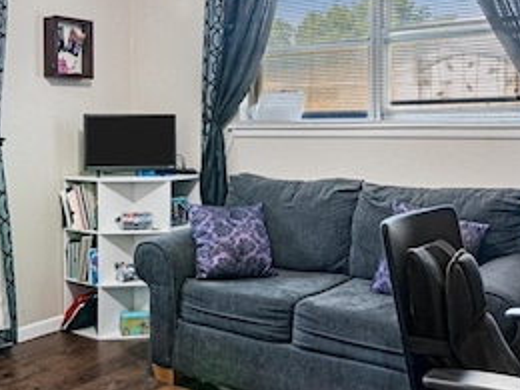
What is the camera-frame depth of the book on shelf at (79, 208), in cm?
414.1
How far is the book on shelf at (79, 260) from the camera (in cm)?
415.2
